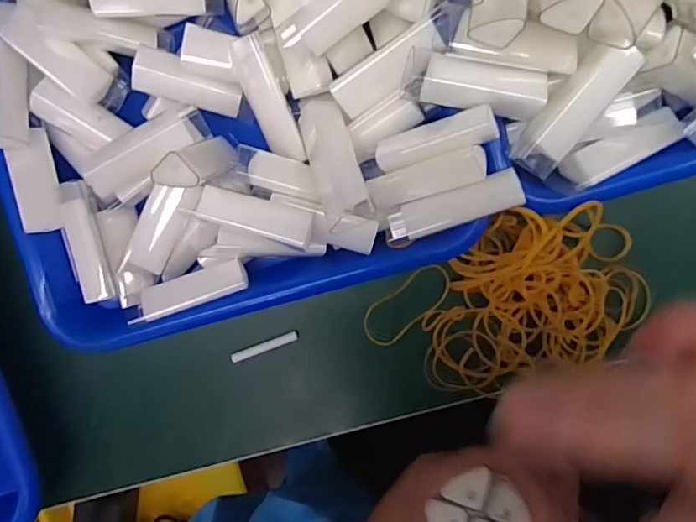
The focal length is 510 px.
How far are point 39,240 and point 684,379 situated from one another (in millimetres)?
299

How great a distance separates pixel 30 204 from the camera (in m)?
0.266

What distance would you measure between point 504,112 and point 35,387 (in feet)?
1.002

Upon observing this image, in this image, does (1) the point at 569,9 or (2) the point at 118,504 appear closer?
(1) the point at 569,9

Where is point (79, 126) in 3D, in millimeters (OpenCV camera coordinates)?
(-142, -71, 264)

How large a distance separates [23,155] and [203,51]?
109 millimetres

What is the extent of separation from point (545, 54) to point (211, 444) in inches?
13.36

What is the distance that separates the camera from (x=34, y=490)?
0.284 m

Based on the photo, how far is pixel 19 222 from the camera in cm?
26.7

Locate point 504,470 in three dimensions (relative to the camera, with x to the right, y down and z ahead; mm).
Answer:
(62, 84, 209)

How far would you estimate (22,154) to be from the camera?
25.9 cm

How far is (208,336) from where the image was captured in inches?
15.35

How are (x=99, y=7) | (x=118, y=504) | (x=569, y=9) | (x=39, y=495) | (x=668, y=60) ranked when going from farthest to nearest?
1. (x=118, y=504)
2. (x=39, y=495)
3. (x=99, y=7)
4. (x=668, y=60)
5. (x=569, y=9)

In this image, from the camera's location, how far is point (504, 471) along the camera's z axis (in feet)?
0.686

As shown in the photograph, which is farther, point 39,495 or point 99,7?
point 39,495

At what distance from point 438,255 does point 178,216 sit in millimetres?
136

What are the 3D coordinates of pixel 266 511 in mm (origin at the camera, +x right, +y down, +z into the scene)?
(-45, 138, 281)

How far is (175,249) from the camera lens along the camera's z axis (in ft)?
0.880

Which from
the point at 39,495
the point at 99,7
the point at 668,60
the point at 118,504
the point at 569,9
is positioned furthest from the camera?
the point at 118,504

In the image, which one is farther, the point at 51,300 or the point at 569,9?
the point at 51,300

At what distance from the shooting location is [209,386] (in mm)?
392

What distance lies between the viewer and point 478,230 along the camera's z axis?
0.258 m

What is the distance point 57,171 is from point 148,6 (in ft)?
0.333
